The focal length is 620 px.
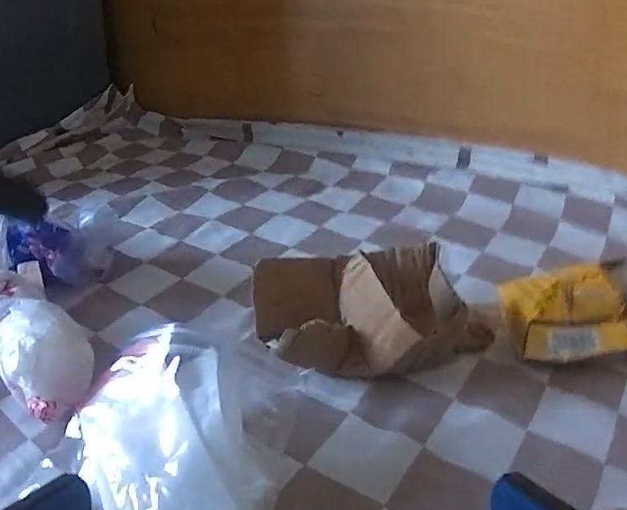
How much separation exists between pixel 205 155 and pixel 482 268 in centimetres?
34.2

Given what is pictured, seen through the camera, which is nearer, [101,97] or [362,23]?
[362,23]

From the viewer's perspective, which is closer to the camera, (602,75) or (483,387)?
(483,387)

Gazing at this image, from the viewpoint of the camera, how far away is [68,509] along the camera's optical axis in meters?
0.107

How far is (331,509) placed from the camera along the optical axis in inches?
8.98

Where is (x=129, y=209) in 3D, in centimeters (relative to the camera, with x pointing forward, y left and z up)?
(51.4, 15.7, 4.1)

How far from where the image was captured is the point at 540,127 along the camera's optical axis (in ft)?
1.630

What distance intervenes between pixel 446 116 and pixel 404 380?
1.043 ft

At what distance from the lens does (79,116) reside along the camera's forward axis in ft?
2.348

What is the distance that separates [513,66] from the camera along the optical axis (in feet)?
1.608

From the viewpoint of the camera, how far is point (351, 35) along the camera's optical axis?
0.566 m

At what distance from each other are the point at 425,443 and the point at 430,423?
0.041 ft

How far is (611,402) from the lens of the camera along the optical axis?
0.277 metres

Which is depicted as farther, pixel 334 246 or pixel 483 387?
pixel 334 246

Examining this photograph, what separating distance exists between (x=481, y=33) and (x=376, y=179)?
0.524ft

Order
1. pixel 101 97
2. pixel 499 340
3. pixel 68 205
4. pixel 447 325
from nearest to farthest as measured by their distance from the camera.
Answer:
pixel 447 325 < pixel 499 340 < pixel 68 205 < pixel 101 97

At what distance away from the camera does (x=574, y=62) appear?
45.7 centimetres

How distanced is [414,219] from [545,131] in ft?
0.477

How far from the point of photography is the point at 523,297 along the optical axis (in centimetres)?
31.6

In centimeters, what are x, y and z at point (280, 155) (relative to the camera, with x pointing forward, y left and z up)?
(61.0, 3.2, 9.9)

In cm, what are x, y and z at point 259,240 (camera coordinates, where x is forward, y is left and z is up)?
(45.0, 3.9, 1.0)

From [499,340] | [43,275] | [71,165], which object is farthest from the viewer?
[71,165]

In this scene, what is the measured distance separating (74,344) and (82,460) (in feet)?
0.183
